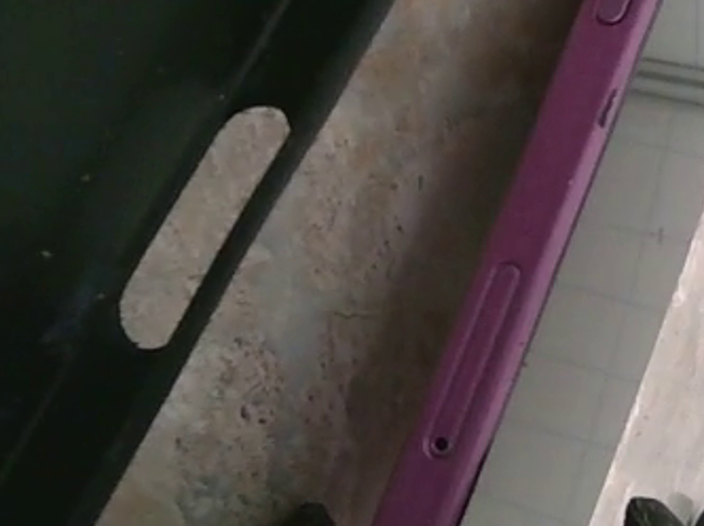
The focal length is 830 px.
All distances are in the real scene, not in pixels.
The point at 436,334 and the point at 624,461: distance? No need to be exact.

I get 13 cm.

Is the point at 394,85 farther from the camera than the point at 624,461?

no

How far are the point at 371,294 and the point at 425,7 from each other? No need to be exact.

Best guess: 3 cm.

Is the point at 371,294 or the point at 41,129 the nearer one?

I'd say the point at 41,129.

Give me the range from the camera to the point at 425,7. No need to be exact.

Its depth is about 8 cm.

How far is the point at 309,480 from where the picture was taken? No need to be exact.

Roughly 9 cm from the viewpoint.

Depth to the point at 436,334, please. No need to be exact.

11 cm or so.

What distance is there between the point at 309,480 and the point at 41,129? No need to be exact.

I get 6 cm.

